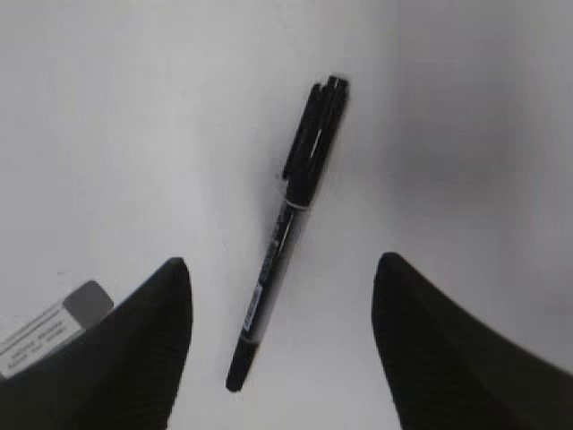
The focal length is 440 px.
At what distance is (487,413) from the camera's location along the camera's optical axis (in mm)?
60

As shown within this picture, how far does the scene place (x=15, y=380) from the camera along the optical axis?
6.8 cm

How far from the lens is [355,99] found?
16.7cm

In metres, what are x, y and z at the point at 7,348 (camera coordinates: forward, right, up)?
(0.185, -0.117, -0.062)

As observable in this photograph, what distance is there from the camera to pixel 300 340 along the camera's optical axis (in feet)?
0.64

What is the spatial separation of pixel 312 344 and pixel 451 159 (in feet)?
0.32

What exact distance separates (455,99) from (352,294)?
0.09 meters

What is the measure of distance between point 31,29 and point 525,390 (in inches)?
7.28

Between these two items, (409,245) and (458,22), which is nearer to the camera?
(458,22)

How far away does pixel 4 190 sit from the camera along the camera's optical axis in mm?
178

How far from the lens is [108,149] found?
17.3cm

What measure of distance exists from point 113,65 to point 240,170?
6.1cm

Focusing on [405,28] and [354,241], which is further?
[354,241]

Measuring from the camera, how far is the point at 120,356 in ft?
0.24

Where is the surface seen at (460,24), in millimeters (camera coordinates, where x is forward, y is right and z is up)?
(161, 62, 63)

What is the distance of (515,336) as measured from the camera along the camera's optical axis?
0.19 meters

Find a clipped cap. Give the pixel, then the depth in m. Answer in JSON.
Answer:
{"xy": [312, 161], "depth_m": 0.164}

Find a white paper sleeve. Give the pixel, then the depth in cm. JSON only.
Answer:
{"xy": [55, 324], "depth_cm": 18.1}
